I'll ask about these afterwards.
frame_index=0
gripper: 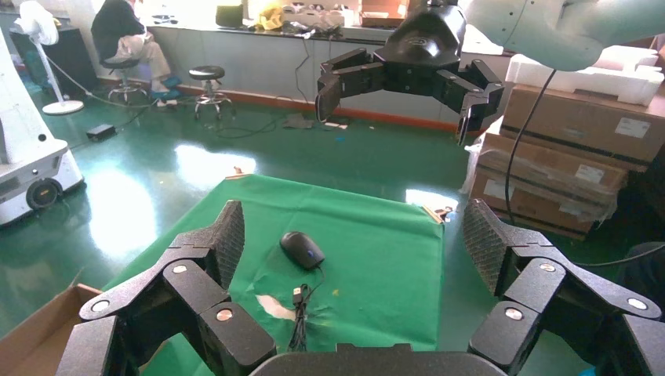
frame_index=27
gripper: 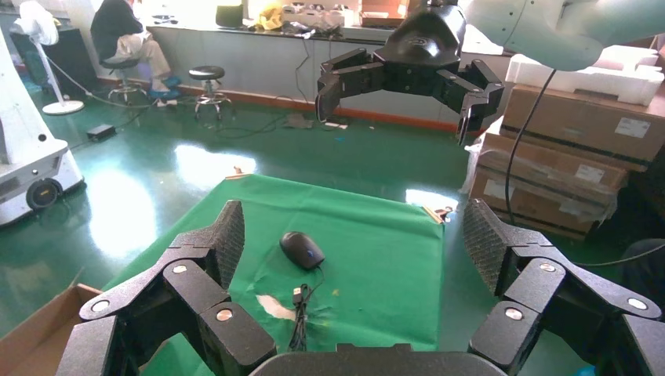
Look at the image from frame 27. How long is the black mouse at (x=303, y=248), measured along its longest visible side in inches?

3.8

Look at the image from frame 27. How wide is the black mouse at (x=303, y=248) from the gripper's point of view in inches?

2.3

